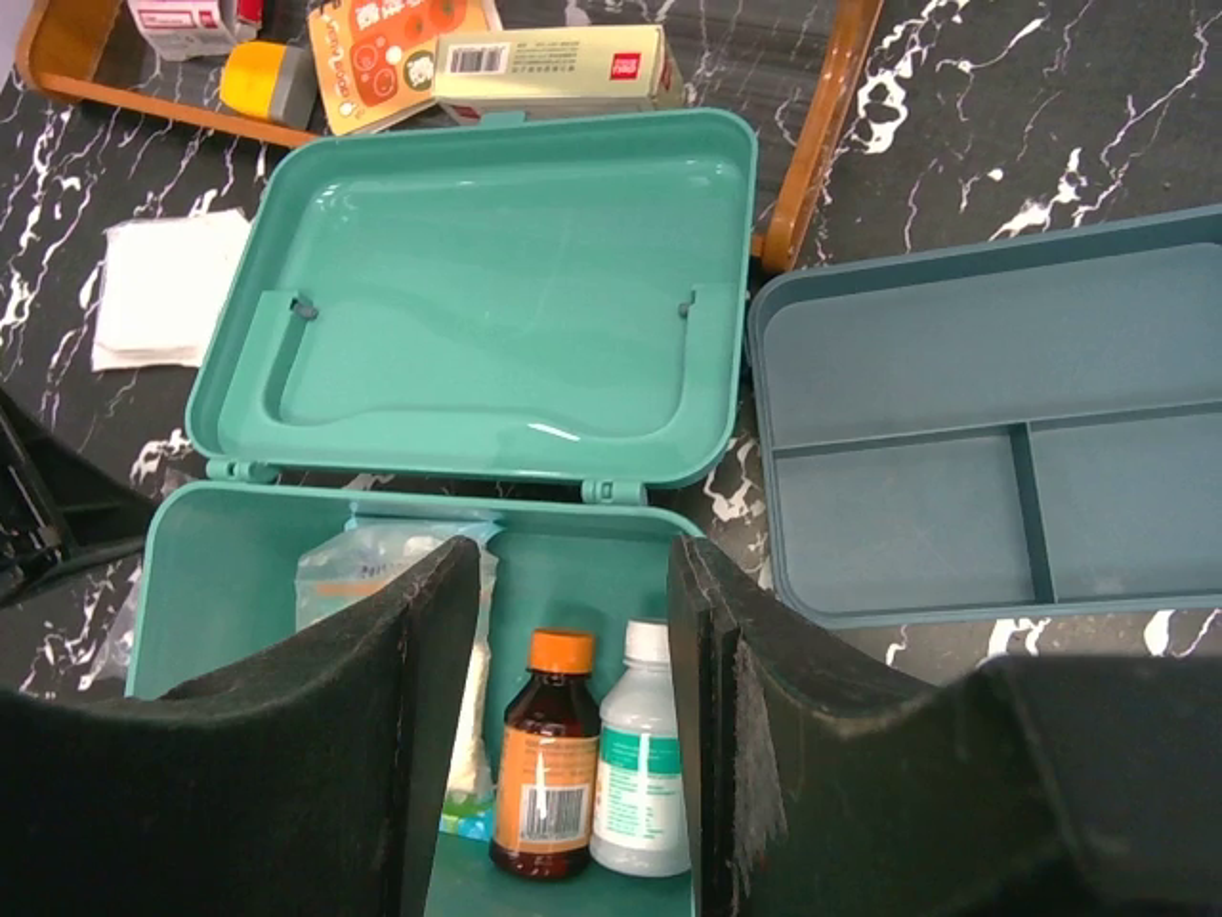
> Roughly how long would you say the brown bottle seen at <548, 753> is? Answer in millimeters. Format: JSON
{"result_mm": 101}
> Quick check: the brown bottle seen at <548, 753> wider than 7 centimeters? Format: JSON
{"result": false}
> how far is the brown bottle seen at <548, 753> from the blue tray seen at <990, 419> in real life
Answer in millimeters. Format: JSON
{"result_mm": 239}
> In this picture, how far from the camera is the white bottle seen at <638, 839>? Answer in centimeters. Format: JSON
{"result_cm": 30}
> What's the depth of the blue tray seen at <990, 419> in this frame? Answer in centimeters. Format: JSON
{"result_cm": 33}
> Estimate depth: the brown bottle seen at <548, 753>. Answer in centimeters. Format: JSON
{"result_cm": 31}
